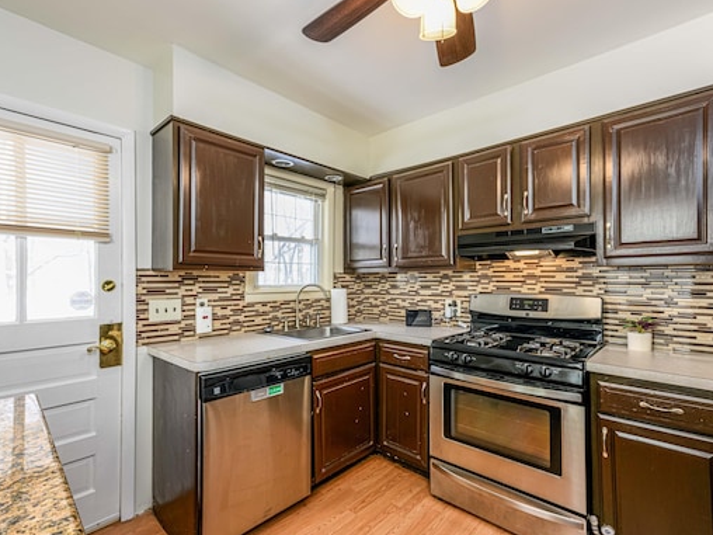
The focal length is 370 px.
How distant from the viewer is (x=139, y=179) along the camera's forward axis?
2148mm

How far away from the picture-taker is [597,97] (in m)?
2.17

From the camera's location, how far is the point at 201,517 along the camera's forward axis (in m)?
1.68

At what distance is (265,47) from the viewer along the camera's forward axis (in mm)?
2054

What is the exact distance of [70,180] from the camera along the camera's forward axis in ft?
6.29

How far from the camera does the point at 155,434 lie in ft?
6.81

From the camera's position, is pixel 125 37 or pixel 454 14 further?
pixel 125 37

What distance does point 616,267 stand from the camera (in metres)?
2.18

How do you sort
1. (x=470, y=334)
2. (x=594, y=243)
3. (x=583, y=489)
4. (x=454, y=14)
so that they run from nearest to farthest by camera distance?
(x=454, y=14)
(x=583, y=489)
(x=594, y=243)
(x=470, y=334)

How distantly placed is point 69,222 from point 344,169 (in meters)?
1.86

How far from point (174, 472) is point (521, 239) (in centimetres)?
225

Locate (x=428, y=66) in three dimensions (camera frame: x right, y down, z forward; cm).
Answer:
(43, -120, 226)

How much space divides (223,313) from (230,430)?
0.89 meters

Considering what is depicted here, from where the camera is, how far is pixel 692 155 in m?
1.79

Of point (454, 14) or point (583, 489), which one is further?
point (583, 489)

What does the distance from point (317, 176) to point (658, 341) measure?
2509 mm

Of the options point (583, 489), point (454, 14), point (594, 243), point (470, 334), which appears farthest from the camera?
point (470, 334)

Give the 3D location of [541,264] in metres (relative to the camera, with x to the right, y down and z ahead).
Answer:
(1.22, -0.02, 2.49)

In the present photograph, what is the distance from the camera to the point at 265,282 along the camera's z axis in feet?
9.29

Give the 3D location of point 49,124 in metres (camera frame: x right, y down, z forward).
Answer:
(-1.53, -0.71, 1.86)

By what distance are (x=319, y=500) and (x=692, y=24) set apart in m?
3.19

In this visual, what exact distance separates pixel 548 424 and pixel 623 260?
0.94 m

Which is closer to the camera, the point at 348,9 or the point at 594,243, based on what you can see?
the point at 348,9
